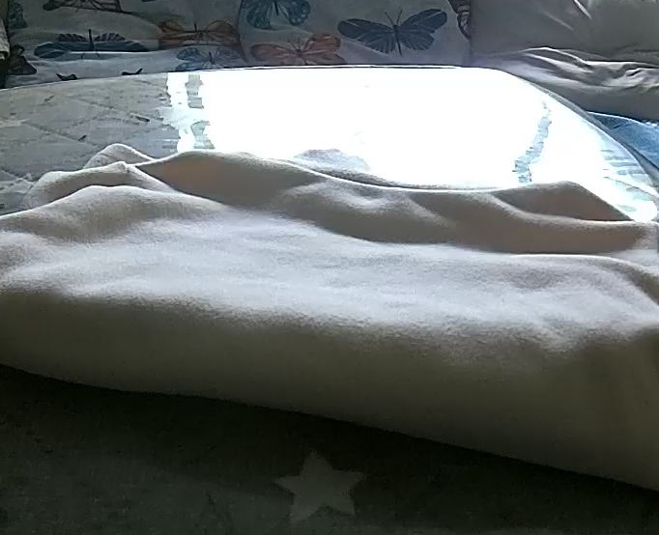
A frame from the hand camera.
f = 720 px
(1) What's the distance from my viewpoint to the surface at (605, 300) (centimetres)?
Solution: About 20 centimetres
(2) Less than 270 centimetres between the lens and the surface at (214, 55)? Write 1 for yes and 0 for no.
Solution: 1
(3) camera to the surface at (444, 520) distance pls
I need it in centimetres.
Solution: About 17 centimetres
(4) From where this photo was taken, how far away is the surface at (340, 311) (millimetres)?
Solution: About 194 millimetres
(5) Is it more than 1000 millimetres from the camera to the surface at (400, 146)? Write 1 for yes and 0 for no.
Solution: 0
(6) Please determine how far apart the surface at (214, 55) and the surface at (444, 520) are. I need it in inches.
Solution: About 65 inches
